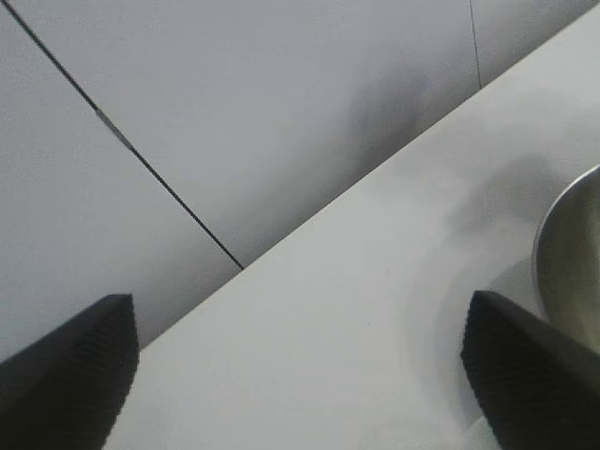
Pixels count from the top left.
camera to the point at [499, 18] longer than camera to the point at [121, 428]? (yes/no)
Yes
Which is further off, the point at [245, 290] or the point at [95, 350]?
The point at [245, 290]
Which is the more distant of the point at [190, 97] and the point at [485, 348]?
The point at [190, 97]
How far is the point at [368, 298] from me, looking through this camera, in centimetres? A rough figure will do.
45cm
